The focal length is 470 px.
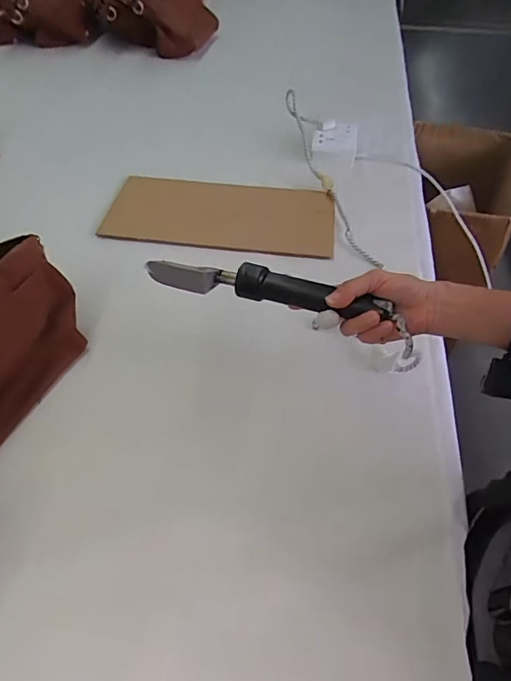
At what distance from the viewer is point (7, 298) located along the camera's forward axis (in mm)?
537

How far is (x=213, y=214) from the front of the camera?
963 millimetres

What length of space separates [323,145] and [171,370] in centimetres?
56.0

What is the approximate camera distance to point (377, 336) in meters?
0.471

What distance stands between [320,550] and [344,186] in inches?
28.79

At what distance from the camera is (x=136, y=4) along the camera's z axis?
1229mm

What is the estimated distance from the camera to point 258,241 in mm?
1004

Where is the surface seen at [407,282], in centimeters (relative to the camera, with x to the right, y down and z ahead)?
(14.7, -5.6, 45.7)

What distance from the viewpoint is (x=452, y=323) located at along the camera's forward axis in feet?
1.500

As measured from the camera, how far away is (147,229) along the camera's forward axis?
101.4cm

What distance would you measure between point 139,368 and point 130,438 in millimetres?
98

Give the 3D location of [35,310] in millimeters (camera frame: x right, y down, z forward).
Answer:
(-261, -35, 561)

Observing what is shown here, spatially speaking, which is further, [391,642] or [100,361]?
[100,361]

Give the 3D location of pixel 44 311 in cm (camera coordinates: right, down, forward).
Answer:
(-25.5, -3.5, 57.0)

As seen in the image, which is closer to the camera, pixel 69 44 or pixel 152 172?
pixel 69 44

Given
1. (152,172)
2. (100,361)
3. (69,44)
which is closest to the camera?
(100,361)

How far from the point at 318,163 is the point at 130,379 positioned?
0.574m

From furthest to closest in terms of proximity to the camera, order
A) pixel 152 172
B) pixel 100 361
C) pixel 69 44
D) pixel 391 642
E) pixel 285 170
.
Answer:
1. pixel 152 172
2. pixel 69 44
3. pixel 285 170
4. pixel 100 361
5. pixel 391 642

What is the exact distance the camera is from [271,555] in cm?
48.6

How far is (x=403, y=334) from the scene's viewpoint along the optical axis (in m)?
0.460

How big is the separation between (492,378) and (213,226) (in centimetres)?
68.4

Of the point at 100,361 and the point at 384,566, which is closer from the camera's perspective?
the point at 384,566

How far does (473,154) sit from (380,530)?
4.020 ft
